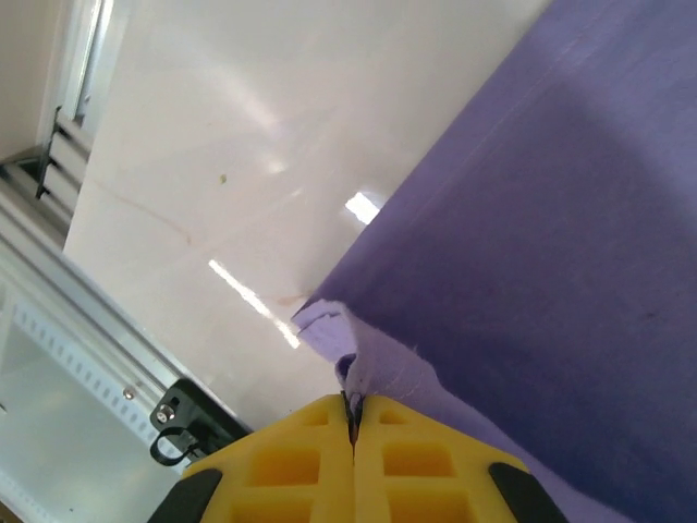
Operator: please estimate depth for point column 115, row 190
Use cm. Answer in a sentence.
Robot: In this image, the depth of point column 115, row 190 is roughly 26.5cm.
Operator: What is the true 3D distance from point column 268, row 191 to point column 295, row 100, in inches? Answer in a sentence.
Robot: The Euclidean distance from point column 268, row 191 to point column 295, row 100 measures 1.9in.
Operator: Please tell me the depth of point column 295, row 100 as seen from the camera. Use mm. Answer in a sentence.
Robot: The distance from the camera to point column 295, row 100 is 195mm.
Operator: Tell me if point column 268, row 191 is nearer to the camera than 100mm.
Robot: No.
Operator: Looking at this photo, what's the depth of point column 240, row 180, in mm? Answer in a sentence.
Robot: Point column 240, row 180 has a depth from the camera of 226mm.
